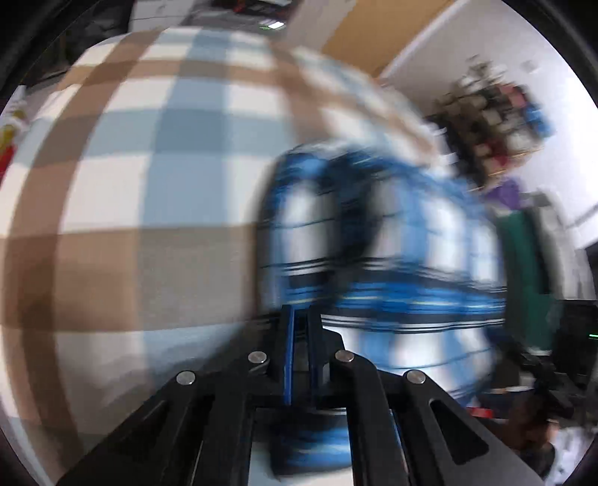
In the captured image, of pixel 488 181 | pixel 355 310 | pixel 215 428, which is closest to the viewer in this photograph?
pixel 215 428

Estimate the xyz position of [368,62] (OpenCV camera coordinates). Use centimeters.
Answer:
(62.7, -173.1, 147.4)

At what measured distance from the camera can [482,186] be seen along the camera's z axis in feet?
3.34

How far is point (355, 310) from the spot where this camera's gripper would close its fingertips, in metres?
0.04

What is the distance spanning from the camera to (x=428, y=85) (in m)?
1.29

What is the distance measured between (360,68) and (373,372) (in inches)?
91.96

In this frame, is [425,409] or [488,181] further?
[488,181]

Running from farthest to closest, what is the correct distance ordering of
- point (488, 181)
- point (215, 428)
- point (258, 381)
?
point (488, 181) → point (258, 381) → point (215, 428)

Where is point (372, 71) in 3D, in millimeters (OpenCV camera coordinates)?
(684, -1709, 1586)

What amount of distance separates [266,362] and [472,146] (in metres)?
1.56

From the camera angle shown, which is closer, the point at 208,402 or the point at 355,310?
the point at 208,402

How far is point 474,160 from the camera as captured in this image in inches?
40.88

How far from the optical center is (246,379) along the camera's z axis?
0.07m

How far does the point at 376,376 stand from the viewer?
0.218 feet

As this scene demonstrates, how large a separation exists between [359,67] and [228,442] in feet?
7.74

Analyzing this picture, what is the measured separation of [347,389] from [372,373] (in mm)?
10

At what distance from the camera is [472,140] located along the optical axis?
96.2 centimetres

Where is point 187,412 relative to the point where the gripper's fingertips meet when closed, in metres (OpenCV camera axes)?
(-0.033, 0.013, -0.079)

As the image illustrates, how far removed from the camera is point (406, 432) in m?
0.05

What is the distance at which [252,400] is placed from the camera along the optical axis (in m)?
0.06

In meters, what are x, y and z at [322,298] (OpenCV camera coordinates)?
(0.015, 0.028, 0.142)

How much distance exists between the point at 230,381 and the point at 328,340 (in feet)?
0.15

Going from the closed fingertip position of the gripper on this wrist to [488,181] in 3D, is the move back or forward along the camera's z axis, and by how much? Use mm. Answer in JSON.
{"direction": "forward", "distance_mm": 853}

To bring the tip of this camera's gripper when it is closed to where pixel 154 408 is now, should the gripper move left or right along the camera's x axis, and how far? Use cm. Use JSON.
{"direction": "left", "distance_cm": 4.4}

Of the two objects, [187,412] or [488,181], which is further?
[488,181]

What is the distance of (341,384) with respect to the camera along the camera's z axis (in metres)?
0.07
